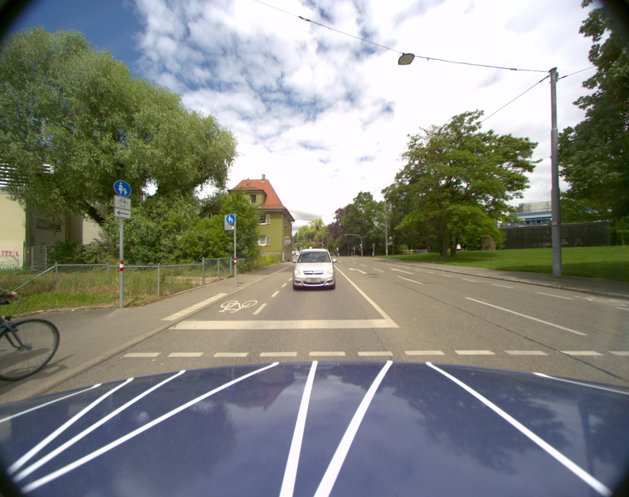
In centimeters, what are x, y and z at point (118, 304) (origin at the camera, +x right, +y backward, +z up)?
(-563, -630, -152)

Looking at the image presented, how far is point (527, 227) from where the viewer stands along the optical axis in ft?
133

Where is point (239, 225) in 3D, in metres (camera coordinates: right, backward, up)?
(-5.71, -16.53, 1.92)

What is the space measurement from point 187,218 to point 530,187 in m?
32.4

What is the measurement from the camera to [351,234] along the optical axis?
223 feet

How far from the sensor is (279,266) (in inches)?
884

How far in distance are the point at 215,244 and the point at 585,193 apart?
18.4 m

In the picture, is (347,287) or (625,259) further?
(625,259)

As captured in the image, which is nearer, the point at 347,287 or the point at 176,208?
the point at 347,287

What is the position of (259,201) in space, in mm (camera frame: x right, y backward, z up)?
(-7367, -28795, 6478)

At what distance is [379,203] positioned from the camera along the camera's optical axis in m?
67.0

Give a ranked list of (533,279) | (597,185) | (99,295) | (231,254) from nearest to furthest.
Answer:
(99,295) → (597,185) → (533,279) → (231,254)

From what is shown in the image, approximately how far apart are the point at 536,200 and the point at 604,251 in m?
69.2

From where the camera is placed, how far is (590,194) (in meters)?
8.30

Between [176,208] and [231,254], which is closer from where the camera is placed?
[231,254]

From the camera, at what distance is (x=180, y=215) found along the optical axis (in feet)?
54.2

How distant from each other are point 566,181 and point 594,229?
44493 mm

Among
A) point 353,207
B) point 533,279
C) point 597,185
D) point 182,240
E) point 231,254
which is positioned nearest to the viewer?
point 597,185

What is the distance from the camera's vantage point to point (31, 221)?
60.1 feet

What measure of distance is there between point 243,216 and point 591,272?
64.5ft

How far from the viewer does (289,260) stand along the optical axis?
1275 inches

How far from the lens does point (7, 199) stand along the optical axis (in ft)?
57.1

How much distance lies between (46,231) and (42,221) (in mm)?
975
